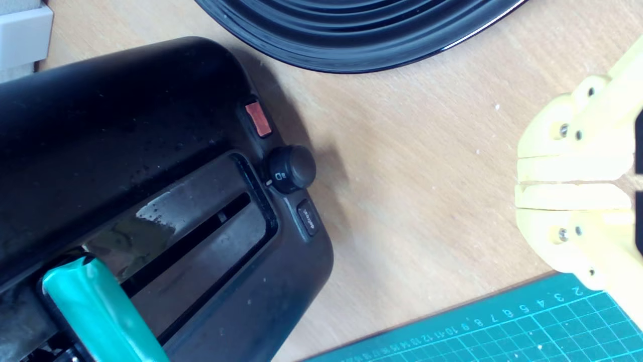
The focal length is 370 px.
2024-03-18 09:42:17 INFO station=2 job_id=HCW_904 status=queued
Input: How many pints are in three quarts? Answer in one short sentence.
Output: There are six pints in three quarts.
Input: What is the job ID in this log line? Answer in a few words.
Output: HCW_904
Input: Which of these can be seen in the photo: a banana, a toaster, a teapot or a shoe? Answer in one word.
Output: Toaster
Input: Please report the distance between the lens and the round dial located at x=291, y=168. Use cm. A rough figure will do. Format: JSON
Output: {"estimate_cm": 32}
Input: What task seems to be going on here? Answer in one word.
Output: Toasting
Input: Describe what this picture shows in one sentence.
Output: A black toaster sits on a light wooden surface near a shiny black plate and a green cutting mat, with pale yellow gripper fingers at the right edge.
